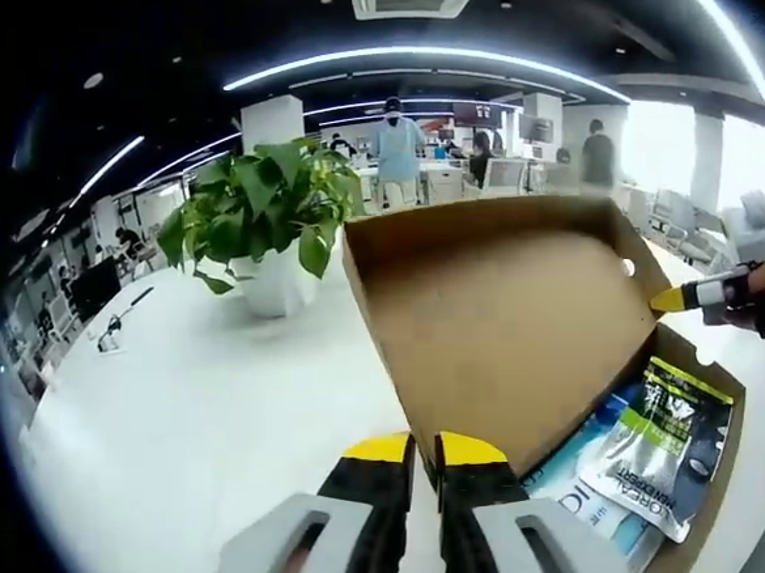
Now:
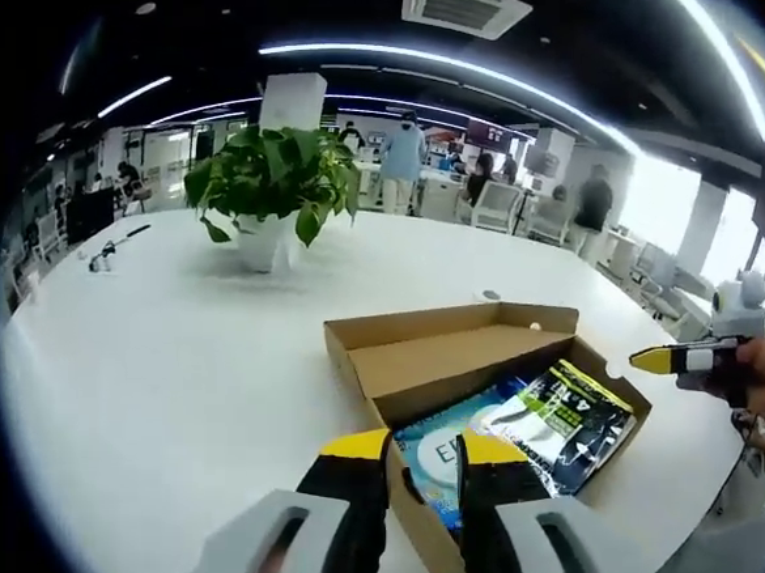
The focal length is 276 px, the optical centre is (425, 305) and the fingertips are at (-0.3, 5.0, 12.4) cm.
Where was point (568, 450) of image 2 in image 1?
[682, 471]
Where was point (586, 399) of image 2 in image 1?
[688, 401]
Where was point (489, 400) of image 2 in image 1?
[592, 434]
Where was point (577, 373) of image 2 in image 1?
[671, 370]
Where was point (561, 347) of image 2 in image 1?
[648, 342]
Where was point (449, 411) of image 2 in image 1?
[553, 460]
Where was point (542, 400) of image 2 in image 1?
[646, 417]
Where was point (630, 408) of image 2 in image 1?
[730, 399]
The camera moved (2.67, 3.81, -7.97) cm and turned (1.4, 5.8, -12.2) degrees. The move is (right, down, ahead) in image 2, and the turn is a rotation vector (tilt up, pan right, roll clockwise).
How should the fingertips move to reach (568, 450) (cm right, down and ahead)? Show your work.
Same point in image 1: (682, 471)
Lens distortion: too large to triangulate
Depth by eye ≈ 20.7 cm
Right of the camera ≈ 13.3 cm
Down from the camera ≈ 13.5 cm
Offset = (right, down, depth) - fingertips = (13.3, 13.5, 20.7) - (-0.3, 5.0, 12.4) = (13.6, 8.5, 8.3) cm
Between the fingers? no
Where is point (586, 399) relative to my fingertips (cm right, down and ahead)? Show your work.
Same point in image 1: (688, 401)
Lens distortion: too large to triangulate
Depth by eye ≈ 25.7 cm
Right of the camera ≈ 17.9 cm
Down from the camera ≈ 10.5 cm
Offset = (right, down, depth) - fingertips = (17.9, 10.5, 25.7) - (-0.3, 5.0, 12.4) = (18.2, 5.5, 13.3) cm
Between the fingers? no
